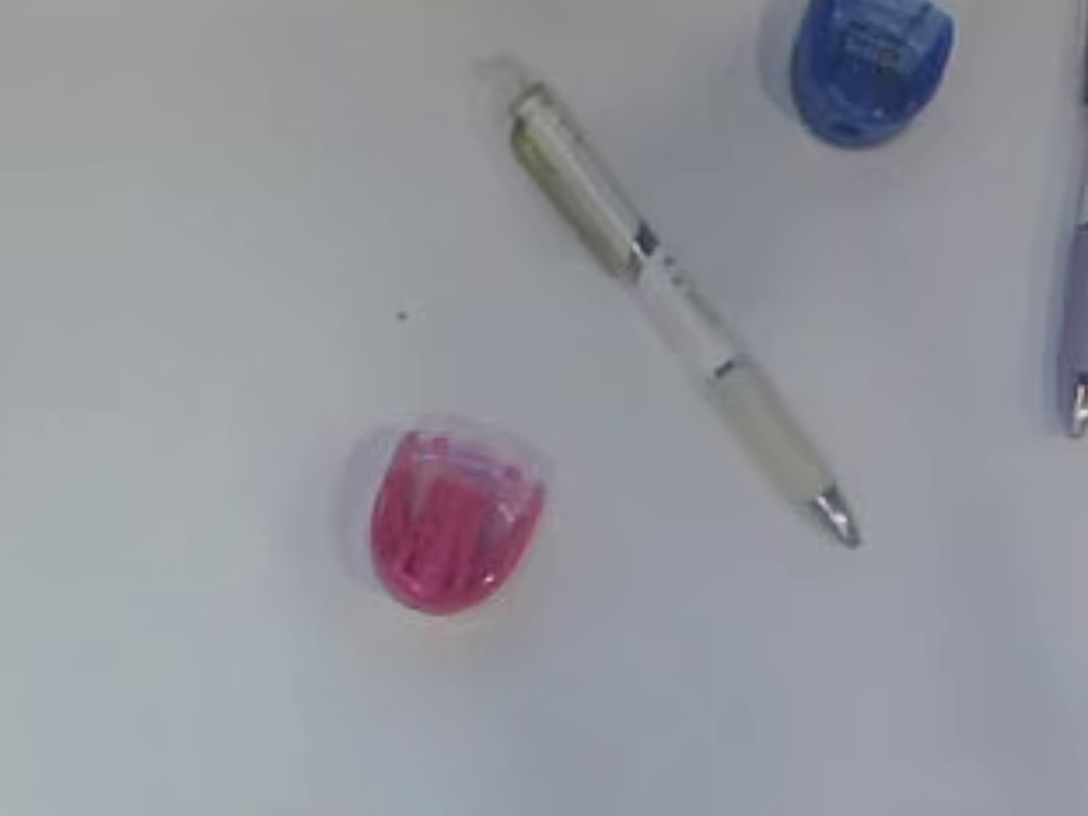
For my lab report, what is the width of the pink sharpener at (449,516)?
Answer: Something like 4.0 cm.
